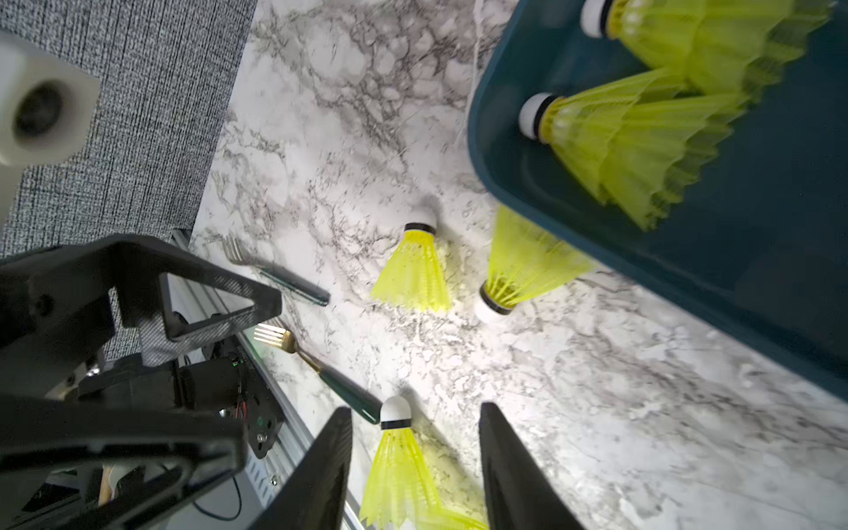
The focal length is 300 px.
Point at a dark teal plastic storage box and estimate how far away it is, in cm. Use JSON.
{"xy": [746, 255], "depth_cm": 15.5}
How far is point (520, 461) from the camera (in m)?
0.07
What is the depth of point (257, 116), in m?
0.42
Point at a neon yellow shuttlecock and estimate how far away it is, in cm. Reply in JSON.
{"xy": [410, 284], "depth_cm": 21.5}
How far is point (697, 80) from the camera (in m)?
0.14
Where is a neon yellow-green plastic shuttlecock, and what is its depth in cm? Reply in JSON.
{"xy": [402, 494], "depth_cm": 22.4}
